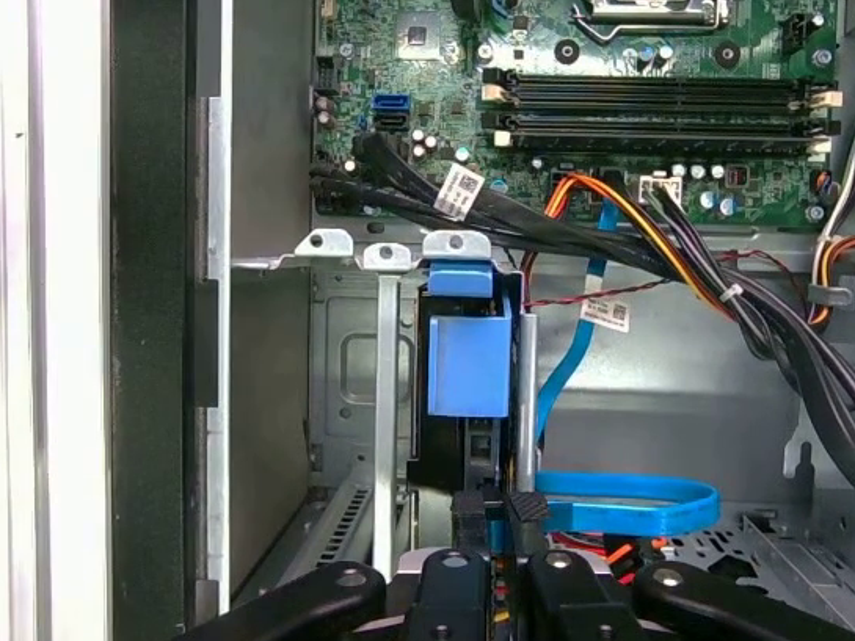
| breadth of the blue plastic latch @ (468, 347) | 2.1 cm |
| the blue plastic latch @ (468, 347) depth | 16.1 cm |
